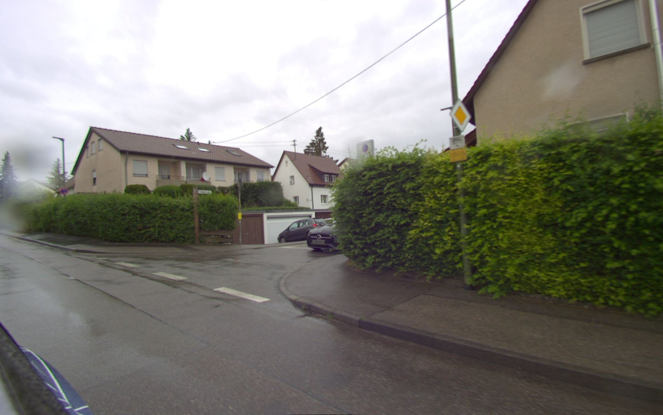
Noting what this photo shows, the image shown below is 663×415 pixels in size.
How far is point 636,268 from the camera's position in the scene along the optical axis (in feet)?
14.1

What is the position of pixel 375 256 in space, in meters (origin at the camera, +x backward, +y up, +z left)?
(-7.12, -1.01, -1.02)

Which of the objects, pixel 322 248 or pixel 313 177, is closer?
pixel 322 248

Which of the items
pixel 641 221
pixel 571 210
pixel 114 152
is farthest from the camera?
pixel 114 152

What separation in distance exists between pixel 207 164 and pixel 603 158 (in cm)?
3223

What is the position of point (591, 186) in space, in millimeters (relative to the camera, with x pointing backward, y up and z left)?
(-4580, 255, -3524)

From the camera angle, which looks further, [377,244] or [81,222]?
[81,222]

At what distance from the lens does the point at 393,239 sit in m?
6.74

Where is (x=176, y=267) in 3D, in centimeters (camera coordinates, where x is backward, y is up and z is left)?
(-1593, -276, 694)

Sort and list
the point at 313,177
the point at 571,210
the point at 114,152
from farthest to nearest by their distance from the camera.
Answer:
the point at 313,177, the point at 114,152, the point at 571,210

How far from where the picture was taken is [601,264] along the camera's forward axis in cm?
455

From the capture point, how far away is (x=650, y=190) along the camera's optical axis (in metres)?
4.14

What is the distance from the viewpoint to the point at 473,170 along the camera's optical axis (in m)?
5.69

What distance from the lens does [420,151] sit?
22.1 ft

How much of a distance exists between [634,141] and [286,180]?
43.2 metres

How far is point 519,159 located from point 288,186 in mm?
41819

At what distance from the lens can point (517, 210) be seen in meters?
5.11

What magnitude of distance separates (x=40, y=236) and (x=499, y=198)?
1253 inches

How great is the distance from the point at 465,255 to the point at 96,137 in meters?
34.8

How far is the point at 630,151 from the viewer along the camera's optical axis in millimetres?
4301

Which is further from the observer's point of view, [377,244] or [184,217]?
[184,217]

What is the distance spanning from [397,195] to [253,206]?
22269mm

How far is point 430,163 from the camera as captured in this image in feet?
20.8
